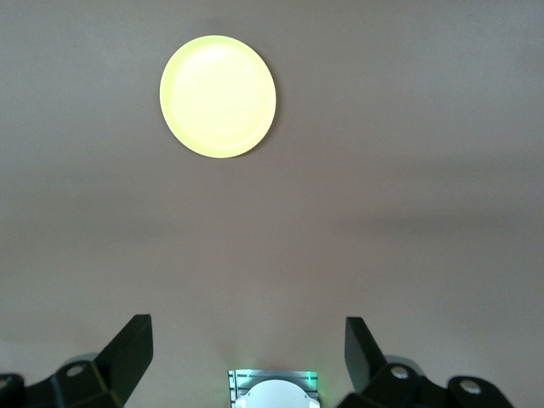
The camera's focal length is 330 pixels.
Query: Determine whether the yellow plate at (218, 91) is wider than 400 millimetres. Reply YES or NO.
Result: NO
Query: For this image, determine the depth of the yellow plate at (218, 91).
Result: Approx. 532 millimetres
